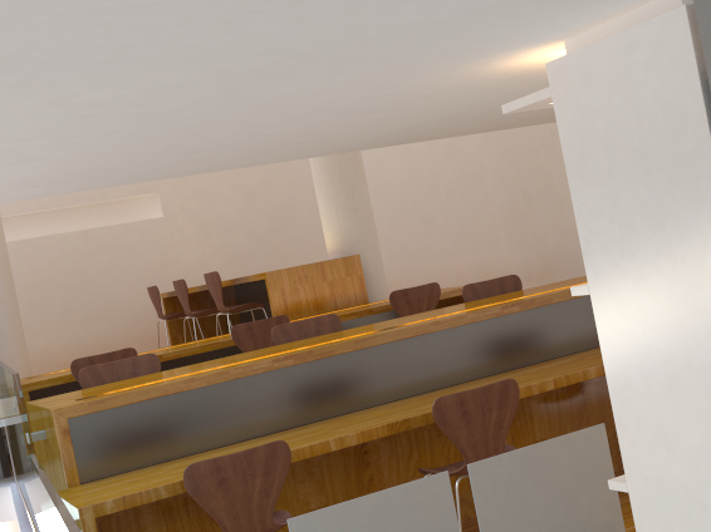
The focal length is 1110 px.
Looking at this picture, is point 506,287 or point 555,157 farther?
point 555,157

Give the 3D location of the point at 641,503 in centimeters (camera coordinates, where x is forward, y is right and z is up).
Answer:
(177, 46, -38)

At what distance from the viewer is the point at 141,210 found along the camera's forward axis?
11.7 meters

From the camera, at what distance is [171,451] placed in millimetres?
4606

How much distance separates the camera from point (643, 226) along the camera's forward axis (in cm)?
164

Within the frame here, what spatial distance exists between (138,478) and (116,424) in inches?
12.4

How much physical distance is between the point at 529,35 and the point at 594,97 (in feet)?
0.46

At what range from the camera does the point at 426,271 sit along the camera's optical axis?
37.3 ft

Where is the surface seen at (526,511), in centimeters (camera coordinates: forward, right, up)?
(303, 47, -67)

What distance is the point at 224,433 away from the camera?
15.4 feet

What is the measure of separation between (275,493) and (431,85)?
90.2 inches

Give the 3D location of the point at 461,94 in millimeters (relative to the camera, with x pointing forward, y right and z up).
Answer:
(2204, 212, 341)

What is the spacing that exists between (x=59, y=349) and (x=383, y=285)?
3806 mm

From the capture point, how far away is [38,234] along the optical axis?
1132cm

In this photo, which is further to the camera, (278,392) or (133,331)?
(133,331)

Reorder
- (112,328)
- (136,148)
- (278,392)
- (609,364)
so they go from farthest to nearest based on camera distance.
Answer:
(112,328), (278,392), (136,148), (609,364)

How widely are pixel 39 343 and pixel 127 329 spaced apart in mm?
853

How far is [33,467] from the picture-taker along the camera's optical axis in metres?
4.07

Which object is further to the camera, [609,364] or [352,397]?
[352,397]

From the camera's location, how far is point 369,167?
1215 cm

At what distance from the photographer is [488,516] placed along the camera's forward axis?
2.98m

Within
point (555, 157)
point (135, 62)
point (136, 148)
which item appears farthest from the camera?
point (555, 157)

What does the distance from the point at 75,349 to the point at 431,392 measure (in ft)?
22.5
